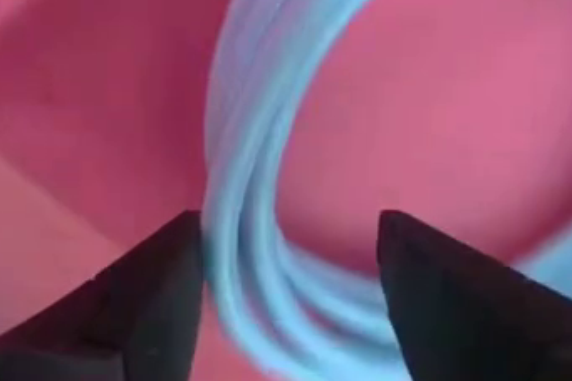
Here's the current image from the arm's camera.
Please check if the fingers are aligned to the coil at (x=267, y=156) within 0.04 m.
yes

